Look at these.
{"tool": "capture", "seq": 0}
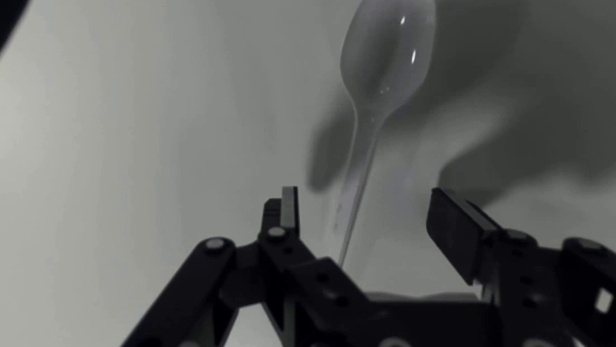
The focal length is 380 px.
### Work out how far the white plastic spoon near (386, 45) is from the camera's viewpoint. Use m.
0.159 m

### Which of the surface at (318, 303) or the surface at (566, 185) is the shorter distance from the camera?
The surface at (318, 303)

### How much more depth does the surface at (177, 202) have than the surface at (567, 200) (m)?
0.035 m

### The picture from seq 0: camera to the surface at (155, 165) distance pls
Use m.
0.193 m

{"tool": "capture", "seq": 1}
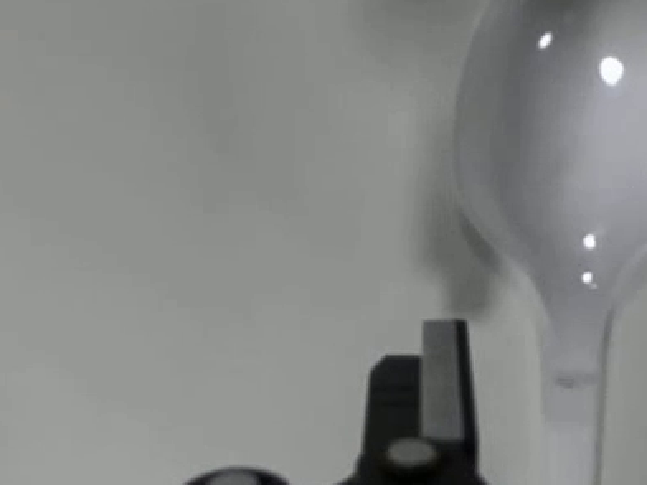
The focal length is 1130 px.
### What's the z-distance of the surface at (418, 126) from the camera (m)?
0.167 m

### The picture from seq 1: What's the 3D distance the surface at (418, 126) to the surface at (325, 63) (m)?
0.016 m

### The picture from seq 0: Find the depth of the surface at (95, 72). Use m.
0.194 m

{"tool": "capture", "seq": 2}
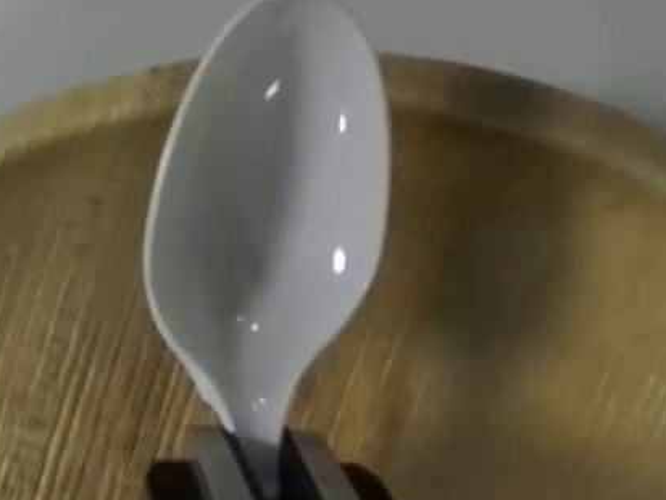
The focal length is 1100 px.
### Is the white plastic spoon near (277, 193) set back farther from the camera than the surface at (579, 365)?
No

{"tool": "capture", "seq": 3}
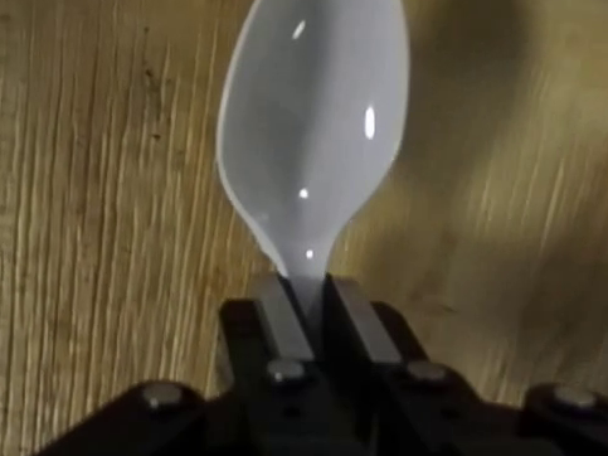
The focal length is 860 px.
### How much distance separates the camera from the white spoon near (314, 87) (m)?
0.171 m

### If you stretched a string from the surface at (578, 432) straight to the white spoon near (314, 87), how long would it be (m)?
0.081 m

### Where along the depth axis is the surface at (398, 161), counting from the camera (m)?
0.201 m

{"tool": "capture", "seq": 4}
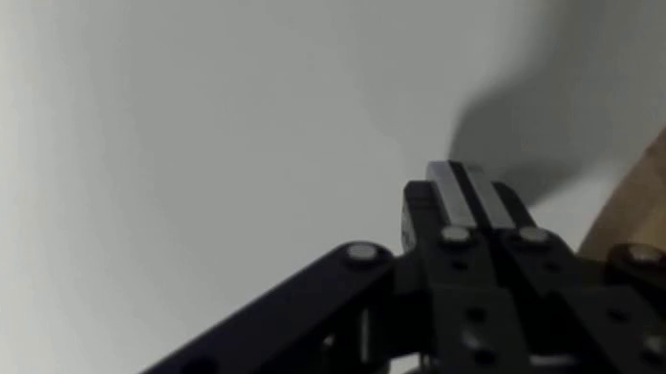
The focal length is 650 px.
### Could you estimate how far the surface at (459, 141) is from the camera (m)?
0.171 m

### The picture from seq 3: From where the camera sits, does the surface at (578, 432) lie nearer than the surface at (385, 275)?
Yes

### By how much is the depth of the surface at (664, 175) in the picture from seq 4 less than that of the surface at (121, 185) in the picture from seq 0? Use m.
0.043 m

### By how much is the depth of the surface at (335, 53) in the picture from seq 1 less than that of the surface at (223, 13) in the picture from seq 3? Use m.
0.028 m

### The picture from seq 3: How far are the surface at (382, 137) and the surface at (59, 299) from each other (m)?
0.080 m

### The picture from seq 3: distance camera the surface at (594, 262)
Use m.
0.206 m

